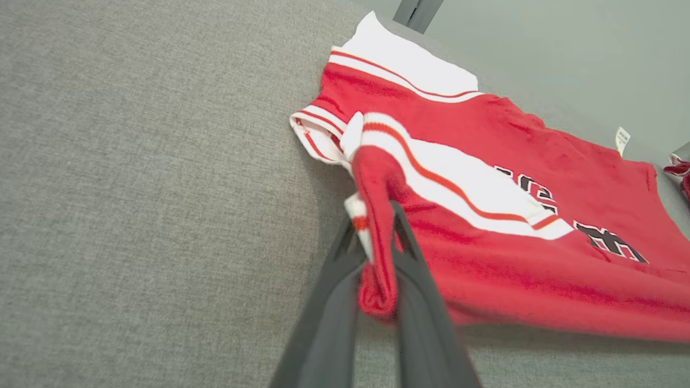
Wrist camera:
The camera depth at the spot at (148, 190) is 16 centimetres.
Judging by eye, the spot at (105, 352) is 12 centimetres from the camera.
In this image, the depth of the spot at (185, 313) is roughly 14 centimetres.
Relative to the camera, the spot at (644, 178) sits at a depth of 36 centimetres.
The distance from the spot at (185, 313) to the spot at (151, 88) is 13 centimetres.
The spot at (625, 43) lies at roughly 68 centimetres from the camera.
